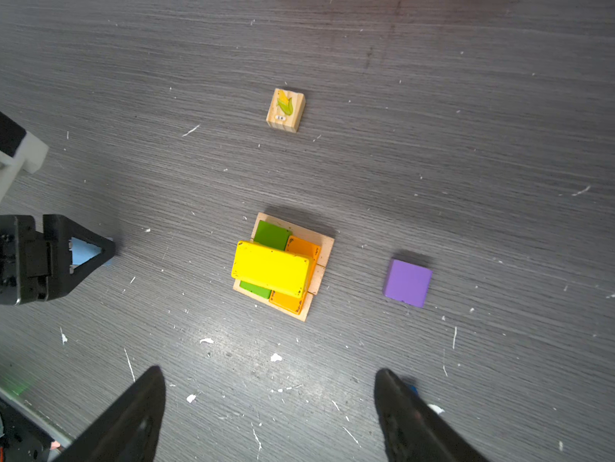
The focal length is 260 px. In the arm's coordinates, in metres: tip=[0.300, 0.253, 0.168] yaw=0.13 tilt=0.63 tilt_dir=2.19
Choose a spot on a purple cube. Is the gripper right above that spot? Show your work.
Purple cube: at (409, 278)
Where the gripper would land: (321, 304)
Offset right in the image ≈ 0.073 m
Offset up in the image ≈ 0.026 m
Image right, in the arm's axes = (cos(yaw), sin(yaw)) = (cos(0.13), sin(0.13)) = (0.992, 0.130)
Image up, in the arm's axes = (-sin(yaw), cos(yaw)) = (-0.130, 0.992)
Move = offset right × image right + offset up × image up = 0.073 × (0.992, 0.130) + 0.026 × (-0.130, 0.992) = (0.069, 0.035) m
New position = tip + move = (0.300, 0.253) + (0.069, 0.035) = (0.369, 0.288) m
Distance to move = √(0.069² + 0.035²) = 0.077 m
Lined up (within 0.02 m)? 0.077 ≥ 0.02, so no
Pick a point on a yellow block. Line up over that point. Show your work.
Yellow block: at (271, 268)
Where the gripper would land: (321, 304)
Offset right in the image ≈ -0.030 m
Offset up in the image ≈ 0.034 m
Image right, in the arm's axes = (cos(yaw), sin(yaw)) = (cos(0.13), sin(0.13)) = (0.992, 0.130)
Image up, in the arm's axes = (-sin(yaw), cos(yaw)) = (-0.130, 0.992)
Move = offset right × image right + offset up × image up = -0.030 × (0.992, 0.130) + 0.034 × (-0.130, 0.992) = (-0.034, 0.030) m
New position = tip + move = (0.300, 0.253) + (-0.034, 0.030) = (0.266, 0.283) m
Distance to move = √((-0.034)² + 0.030²) = 0.045 m
Already lined up (within 0.02 m)? 0.045 ≥ 0.02, so no
